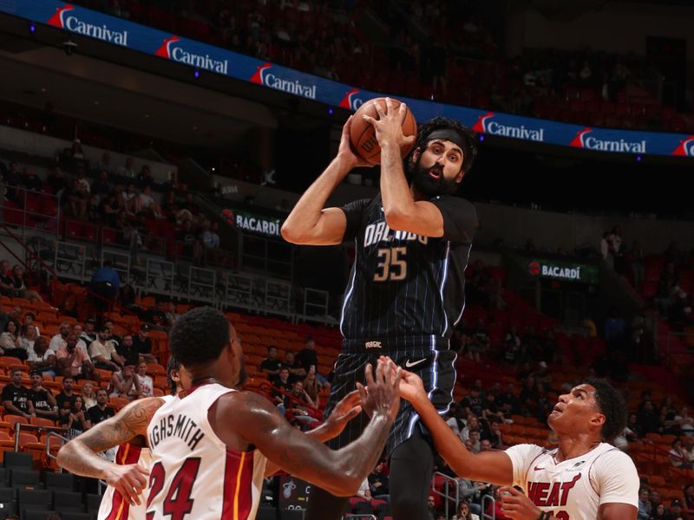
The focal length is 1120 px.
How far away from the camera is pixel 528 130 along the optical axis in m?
26.9

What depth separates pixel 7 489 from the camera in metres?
11.1

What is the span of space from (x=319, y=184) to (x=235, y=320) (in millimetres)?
14834

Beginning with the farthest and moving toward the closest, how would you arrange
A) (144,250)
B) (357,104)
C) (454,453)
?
(357,104), (144,250), (454,453)

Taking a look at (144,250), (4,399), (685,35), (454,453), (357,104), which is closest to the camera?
(454,453)

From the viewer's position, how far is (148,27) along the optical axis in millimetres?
22141

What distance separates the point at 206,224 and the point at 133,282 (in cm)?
248

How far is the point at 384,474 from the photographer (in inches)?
562

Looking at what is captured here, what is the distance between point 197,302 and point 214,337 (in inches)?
664

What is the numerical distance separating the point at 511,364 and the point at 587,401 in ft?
57.6

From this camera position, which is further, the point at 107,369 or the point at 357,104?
the point at 357,104

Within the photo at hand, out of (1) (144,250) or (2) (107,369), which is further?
(1) (144,250)

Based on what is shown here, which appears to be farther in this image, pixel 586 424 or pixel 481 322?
pixel 481 322

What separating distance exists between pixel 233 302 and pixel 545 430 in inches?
252

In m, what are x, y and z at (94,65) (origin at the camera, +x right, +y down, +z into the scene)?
(-5.50, -4.25, 24.44)

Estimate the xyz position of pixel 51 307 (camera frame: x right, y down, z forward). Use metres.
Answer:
(-4.47, 0.72, 16.95)

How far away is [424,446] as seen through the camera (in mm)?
4785

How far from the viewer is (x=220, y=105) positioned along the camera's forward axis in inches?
1043

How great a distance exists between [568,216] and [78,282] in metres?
15.0

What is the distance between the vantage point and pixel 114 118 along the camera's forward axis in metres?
26.3

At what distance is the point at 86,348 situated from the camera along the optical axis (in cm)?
1469

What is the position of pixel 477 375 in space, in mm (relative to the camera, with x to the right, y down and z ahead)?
(2561, 2272, 21969)

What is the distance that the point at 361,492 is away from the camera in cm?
1323
